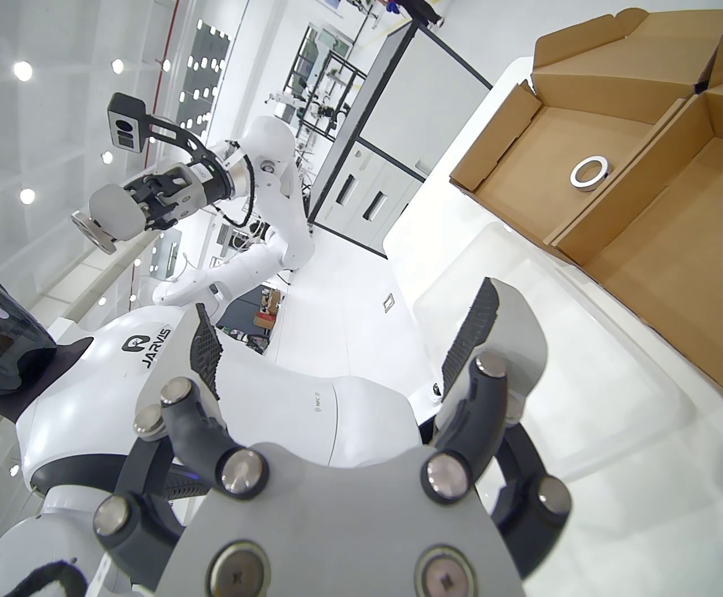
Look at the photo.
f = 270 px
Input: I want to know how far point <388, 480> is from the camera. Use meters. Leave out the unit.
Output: 0.06
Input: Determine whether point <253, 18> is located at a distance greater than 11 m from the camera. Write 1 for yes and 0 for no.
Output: 0
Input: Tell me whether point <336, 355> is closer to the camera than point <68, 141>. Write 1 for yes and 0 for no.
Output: 1
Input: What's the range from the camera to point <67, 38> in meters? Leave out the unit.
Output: 2.99
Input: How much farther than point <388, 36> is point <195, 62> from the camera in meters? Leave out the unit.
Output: 3.96
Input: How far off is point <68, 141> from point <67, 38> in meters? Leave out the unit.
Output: 1.37
